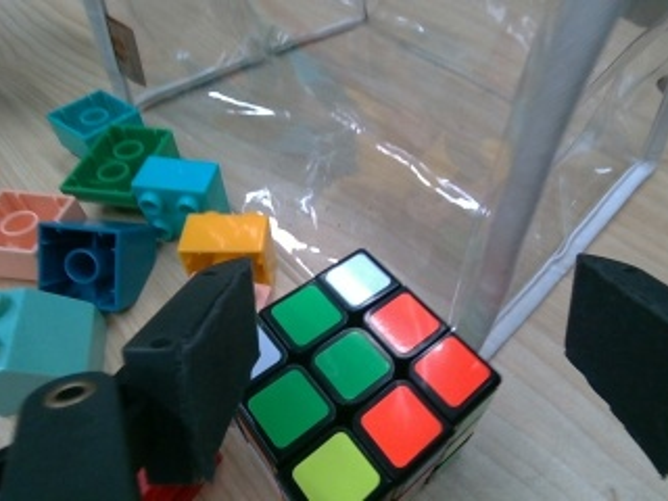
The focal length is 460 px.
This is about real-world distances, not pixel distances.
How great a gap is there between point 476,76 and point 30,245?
0.281 m

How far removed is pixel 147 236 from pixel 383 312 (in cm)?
12.6

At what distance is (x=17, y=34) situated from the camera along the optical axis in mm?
344

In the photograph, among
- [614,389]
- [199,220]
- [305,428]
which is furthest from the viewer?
[199,220]

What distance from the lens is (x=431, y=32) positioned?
35.6 centimetres

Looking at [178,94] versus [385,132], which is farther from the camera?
[178,94]

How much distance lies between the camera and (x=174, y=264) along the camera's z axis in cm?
20.7

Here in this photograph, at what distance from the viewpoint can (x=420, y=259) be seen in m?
0.207

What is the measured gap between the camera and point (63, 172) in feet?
0.808

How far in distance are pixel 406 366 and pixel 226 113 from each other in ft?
0.704

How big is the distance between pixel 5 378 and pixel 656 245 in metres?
0.272

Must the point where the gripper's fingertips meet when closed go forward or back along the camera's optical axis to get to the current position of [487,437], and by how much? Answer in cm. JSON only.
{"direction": "forward", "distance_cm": 4.5}

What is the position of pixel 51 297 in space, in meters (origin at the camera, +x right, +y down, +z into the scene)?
(-0.099, 0.017, 0.168)

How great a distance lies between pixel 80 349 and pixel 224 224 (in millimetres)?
65

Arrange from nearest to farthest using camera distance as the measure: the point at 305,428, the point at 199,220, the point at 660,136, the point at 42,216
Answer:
the point at 305,428 < the point at 199,220 < the point at 42,216 < the point at 660,136

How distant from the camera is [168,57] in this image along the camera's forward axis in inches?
12.74

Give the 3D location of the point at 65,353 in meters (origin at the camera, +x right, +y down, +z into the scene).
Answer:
(-0.090, 0.035, 0.160)

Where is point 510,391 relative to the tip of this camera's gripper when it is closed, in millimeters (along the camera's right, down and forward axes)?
(48, 47, 55)

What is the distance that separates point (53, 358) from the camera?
0.514ft

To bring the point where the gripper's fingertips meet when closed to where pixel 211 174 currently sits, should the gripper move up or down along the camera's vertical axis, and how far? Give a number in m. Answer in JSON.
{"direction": "up", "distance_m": 0.039}

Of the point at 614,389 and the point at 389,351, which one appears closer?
the point at 614,389

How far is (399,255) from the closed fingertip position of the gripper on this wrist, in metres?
0.098

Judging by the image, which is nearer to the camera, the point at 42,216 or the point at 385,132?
the point at 42,216

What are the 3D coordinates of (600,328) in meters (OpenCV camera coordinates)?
(0.050, 0.015, 0.082)

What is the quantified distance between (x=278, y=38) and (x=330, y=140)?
0.127 metres

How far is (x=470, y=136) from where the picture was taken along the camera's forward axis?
0.267 m

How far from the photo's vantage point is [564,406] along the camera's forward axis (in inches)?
6.38
